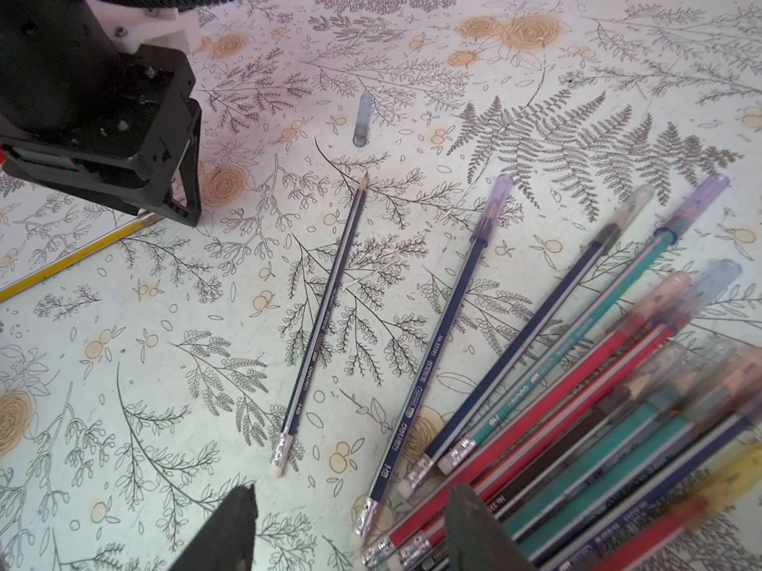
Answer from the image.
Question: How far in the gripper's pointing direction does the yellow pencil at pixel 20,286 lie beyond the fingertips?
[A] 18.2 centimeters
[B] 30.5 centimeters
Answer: A

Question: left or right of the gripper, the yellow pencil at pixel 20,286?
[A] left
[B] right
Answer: A

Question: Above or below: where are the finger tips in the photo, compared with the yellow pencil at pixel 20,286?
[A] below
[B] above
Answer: A

